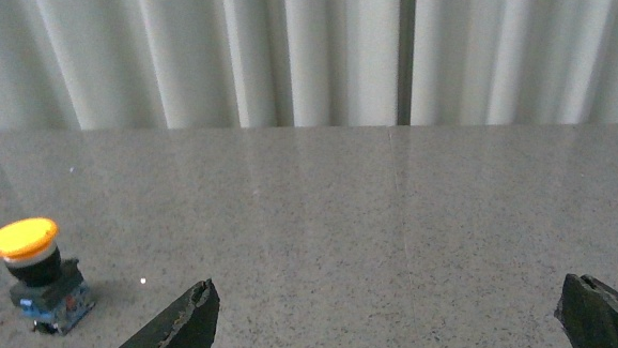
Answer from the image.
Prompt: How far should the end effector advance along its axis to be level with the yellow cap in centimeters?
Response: 13.7

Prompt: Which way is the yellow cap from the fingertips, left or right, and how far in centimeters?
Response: 20.5 left

